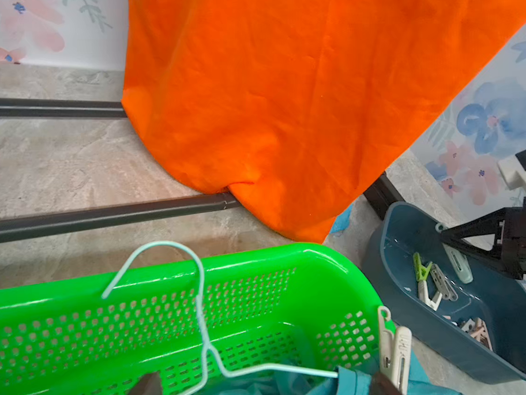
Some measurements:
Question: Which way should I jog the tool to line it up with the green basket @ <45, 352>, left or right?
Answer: Left

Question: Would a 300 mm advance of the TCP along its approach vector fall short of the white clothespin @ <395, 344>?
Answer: No

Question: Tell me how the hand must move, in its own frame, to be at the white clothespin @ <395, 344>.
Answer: 4.0 in right; 4.5 in down; 4.4 in forward

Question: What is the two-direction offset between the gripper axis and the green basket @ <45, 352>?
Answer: 6.0 in left; 3.7 in down

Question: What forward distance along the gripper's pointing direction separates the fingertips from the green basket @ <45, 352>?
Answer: 3.5 in

